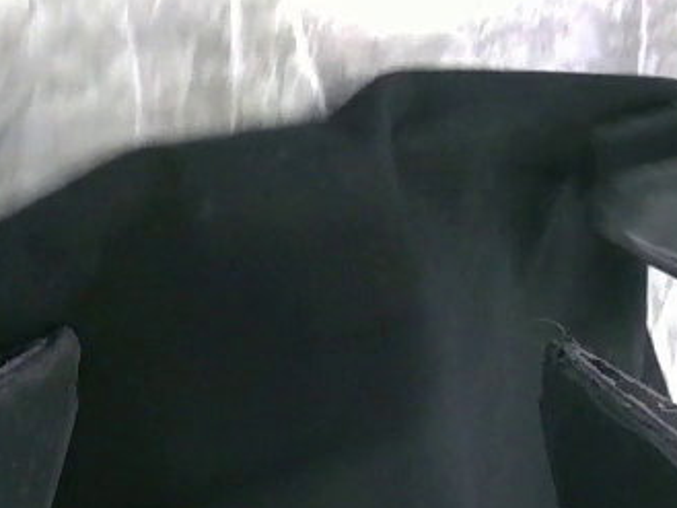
The black cloth seen at (301, 276) is how far from the camera? (in cm) 18.8 centimetres
Determine whether point (313, 293) is located at a distance greater than 9 centimetres from the camera. Write 1 for yes and 0 for no. 1
In the actual world, the black cloth seen at (301, 276) is how far from point (313, 293)? (in cm) 0.5 centimetres
